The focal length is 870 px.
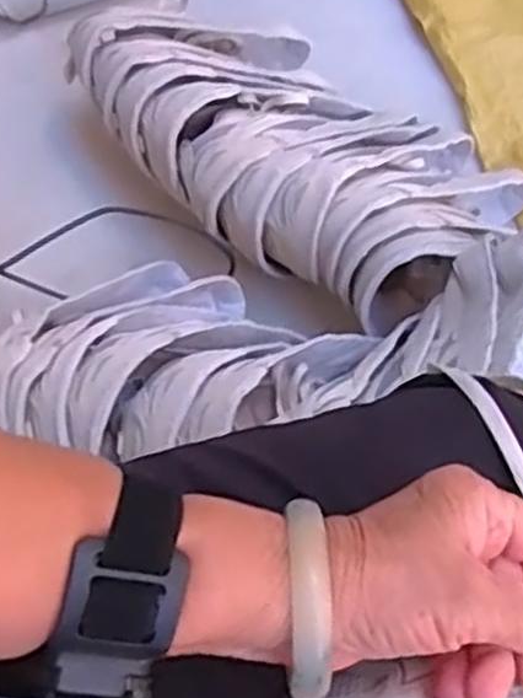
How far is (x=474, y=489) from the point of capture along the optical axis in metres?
0.312

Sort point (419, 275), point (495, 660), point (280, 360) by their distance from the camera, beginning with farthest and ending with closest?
point (419, 275), point (280, 360), point (495, 660)

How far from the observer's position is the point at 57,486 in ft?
0.930

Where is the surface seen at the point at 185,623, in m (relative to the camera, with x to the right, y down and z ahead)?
(-0.023, 0.086, 0.281)

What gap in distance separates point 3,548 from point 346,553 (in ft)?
0.349

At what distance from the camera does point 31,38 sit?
97.8 cm

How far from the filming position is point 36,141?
3.110 ft

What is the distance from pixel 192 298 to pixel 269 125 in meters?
0.167

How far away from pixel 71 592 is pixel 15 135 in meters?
0.768

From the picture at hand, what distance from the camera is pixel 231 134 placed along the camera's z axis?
75.6 centimetres

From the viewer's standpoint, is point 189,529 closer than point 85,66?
Yes

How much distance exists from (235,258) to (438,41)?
13.01 inches

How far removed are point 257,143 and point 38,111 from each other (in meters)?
0.312

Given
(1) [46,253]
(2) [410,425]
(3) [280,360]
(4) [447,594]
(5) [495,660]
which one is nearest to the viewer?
(4) [447,594]

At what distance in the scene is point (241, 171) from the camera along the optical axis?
73.7cm

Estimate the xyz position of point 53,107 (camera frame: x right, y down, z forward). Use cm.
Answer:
(-22.0, -25.7, 93.7)

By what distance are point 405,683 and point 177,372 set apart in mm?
398

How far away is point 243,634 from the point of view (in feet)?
0.941

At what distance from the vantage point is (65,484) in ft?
0.934

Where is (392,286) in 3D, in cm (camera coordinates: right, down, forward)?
(12.2, -5.8, 80.0)

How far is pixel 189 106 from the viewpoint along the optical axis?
760mm

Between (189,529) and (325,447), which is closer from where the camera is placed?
(189,529)

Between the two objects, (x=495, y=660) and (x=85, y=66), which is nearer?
(x=495, y=660)
